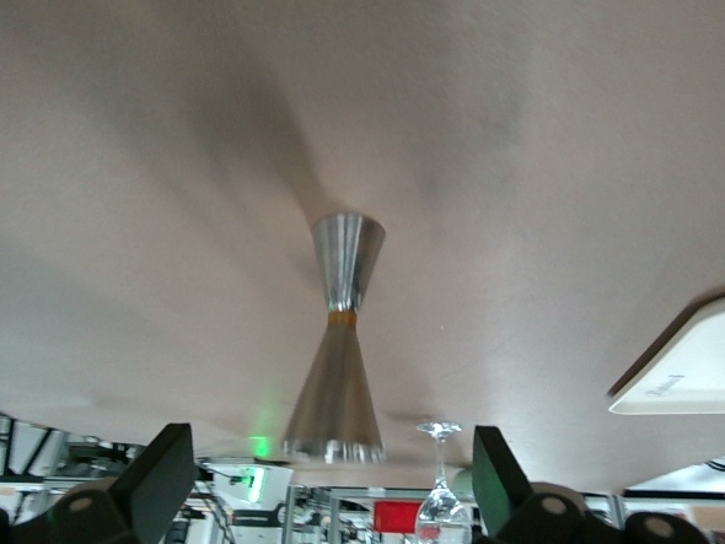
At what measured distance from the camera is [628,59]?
0.16 m

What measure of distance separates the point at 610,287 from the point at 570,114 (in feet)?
0.53

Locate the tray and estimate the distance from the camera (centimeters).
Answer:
[692,371], 43.8 centimeters

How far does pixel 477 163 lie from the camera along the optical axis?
8.23 inches

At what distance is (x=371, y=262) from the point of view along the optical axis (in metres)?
0.26

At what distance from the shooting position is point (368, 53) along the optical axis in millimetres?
162

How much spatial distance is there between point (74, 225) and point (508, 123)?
233 millimetres

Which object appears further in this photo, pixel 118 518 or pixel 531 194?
pixel 531 194

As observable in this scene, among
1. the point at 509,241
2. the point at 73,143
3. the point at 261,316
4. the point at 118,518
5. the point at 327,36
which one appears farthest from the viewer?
the point at 261,316

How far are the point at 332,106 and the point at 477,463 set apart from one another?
13.7cm

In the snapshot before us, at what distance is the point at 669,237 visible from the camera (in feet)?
0.83

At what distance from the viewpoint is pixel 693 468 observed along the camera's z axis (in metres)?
1.06

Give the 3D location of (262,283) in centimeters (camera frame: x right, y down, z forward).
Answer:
(-6.6, 0.7, 31.7)

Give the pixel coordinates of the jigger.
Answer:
(334, 340)

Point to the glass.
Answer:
(441, 513)

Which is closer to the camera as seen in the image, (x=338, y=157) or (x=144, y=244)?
(x=338, y=157)

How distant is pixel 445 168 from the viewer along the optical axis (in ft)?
0.70

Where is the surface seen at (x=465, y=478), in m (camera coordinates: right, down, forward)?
(0.245, 0.493, 1.132)

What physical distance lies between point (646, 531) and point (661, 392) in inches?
19.40

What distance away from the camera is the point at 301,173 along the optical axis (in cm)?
21.9
